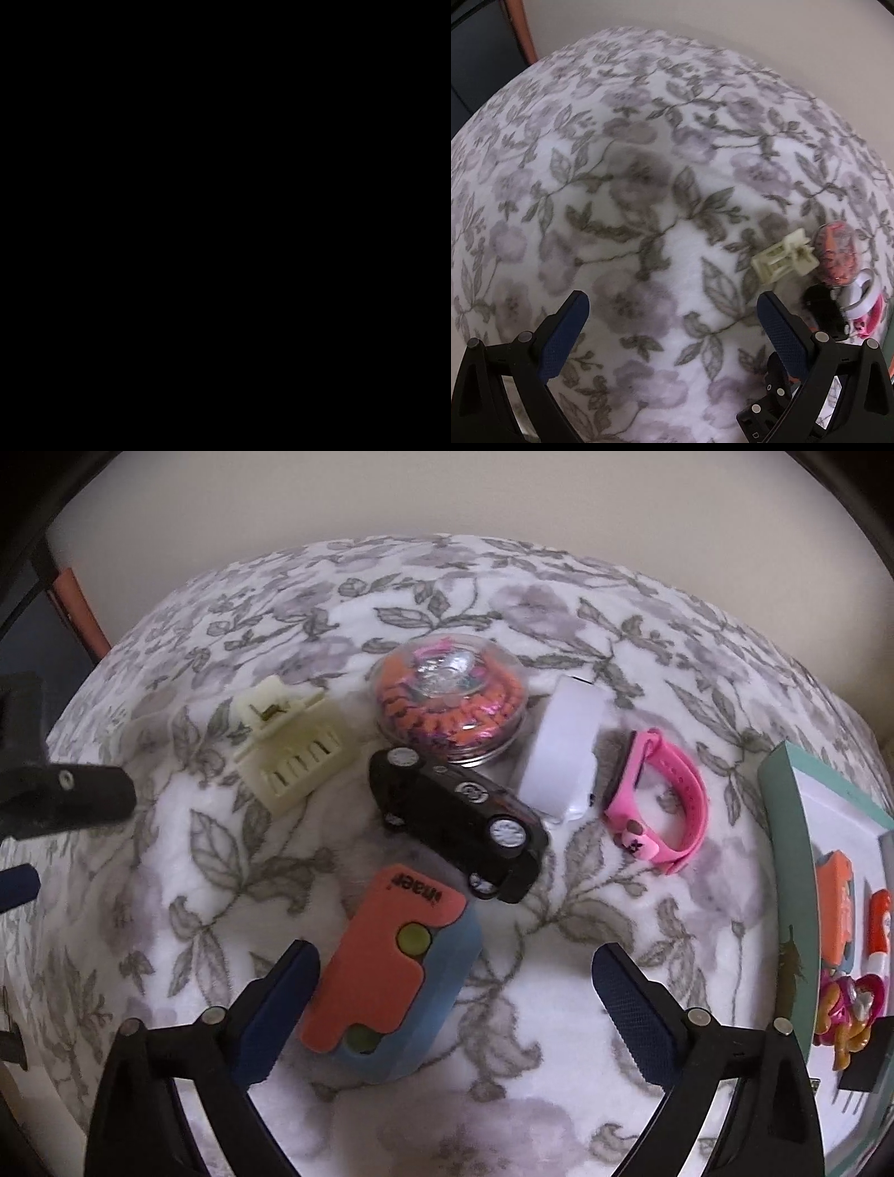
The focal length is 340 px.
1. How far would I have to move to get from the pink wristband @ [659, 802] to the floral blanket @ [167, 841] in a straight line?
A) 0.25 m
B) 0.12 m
A
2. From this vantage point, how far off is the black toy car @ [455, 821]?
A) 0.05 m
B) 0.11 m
B
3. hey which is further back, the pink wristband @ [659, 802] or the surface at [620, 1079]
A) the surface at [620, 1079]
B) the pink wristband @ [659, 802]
B
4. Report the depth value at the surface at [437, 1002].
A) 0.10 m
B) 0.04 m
A
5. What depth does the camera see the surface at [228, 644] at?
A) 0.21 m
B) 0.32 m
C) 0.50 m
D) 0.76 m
A
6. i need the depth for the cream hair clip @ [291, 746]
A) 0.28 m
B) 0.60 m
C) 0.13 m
C
